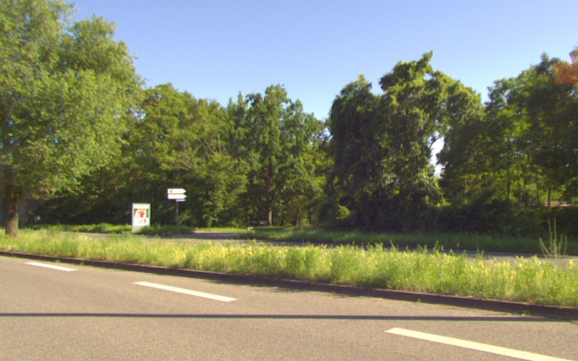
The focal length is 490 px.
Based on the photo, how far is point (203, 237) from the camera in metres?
39.8

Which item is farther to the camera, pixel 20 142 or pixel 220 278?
pixel 20 142

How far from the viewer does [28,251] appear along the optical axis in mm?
16382

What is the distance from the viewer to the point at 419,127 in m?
28.6

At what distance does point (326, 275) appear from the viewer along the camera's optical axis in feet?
29.6

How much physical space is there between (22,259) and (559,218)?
2509 centimetres

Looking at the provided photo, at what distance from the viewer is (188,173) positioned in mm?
52747

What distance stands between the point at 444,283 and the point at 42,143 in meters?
15.1

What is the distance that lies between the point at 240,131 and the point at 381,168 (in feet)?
65.2

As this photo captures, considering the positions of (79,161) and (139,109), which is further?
(139,109)

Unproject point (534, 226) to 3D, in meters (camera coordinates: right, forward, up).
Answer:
(13.99, 26.74, -2.54)

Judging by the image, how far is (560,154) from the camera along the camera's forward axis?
22500mm

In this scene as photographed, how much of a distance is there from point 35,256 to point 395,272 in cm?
1215

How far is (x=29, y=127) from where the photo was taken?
58.6 ft

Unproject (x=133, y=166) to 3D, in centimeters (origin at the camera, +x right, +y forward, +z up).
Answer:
(-1650, 5410, 147)

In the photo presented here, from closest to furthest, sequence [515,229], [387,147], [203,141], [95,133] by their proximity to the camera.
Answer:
[95,133]
[515,229]
[387,147]
[203,141]

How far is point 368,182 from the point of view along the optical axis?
3191 centimetres

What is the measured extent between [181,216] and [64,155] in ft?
109

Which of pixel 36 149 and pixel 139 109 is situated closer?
pixel 36 149

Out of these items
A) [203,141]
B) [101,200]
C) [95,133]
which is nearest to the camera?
[95,133]

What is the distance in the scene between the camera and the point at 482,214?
27.6 meters

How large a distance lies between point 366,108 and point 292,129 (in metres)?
19.0

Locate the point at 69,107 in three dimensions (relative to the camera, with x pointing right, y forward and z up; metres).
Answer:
(-7.22, 17.03, 2.35)
